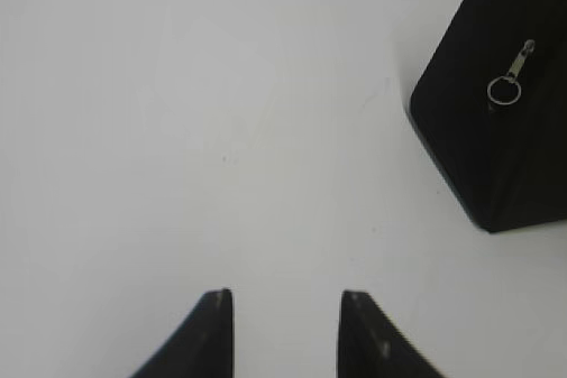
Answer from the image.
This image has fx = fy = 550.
Q1. Along the approach axis only, how far from the fingertips to the bag at x=546, y=125?
A1. 24.4 cm

Q2. How far left/right must the TCP travel to sit in line with the bag at x=546, y=125?
A2. right: 16.7 cm

